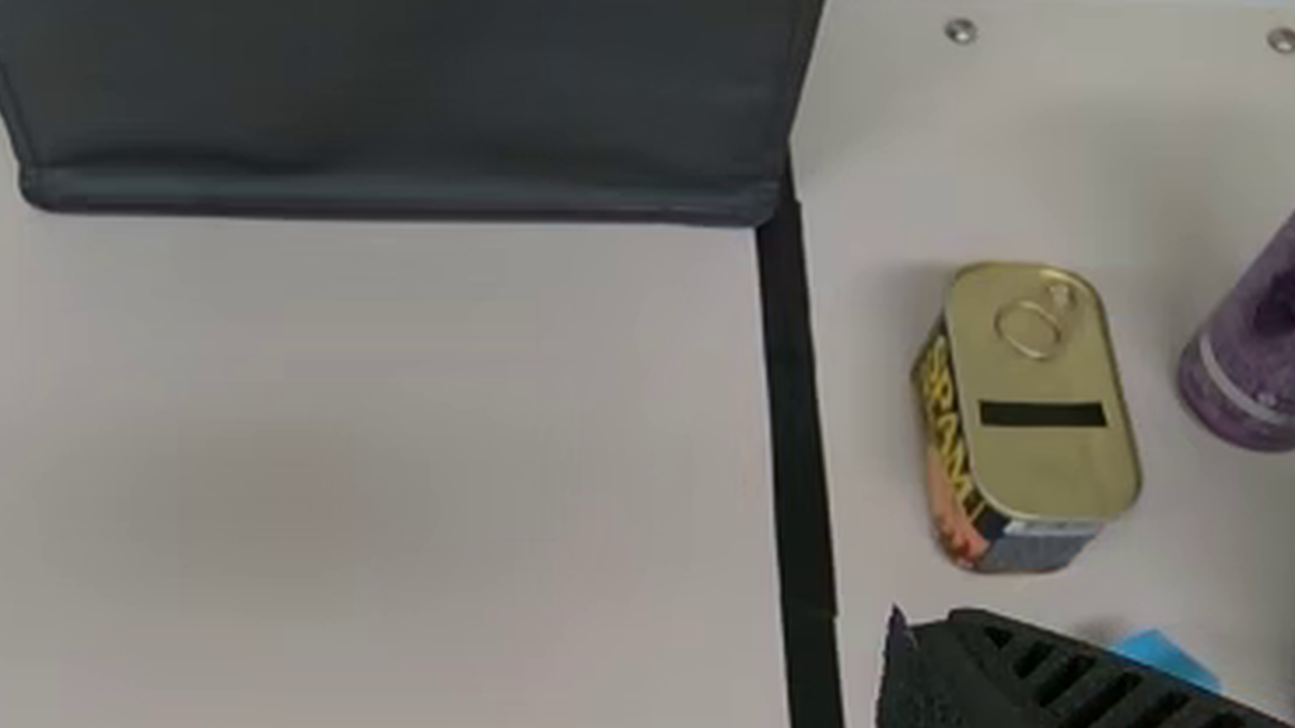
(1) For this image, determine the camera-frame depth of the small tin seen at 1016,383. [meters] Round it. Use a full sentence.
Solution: From the viewpoint of this photo, the small tin seen at 1016,383 is 0.46 m away.
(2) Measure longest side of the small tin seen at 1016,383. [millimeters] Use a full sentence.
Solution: End to end, the small tin seen at 1016,383 spans about 110 mm.
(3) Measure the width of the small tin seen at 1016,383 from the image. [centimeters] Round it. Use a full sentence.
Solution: The small tin seen at 1016,383 has a width of 6 cm.
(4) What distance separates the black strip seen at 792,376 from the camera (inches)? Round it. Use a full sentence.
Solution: Along the camera's viewing axis, the black strip seen at 792,376 is 20 in out.
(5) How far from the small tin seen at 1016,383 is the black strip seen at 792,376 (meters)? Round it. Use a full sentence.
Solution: The small tin seen at 1016,383 lies at a distance from the black strip seen at 792,376 of about 0.08 m.
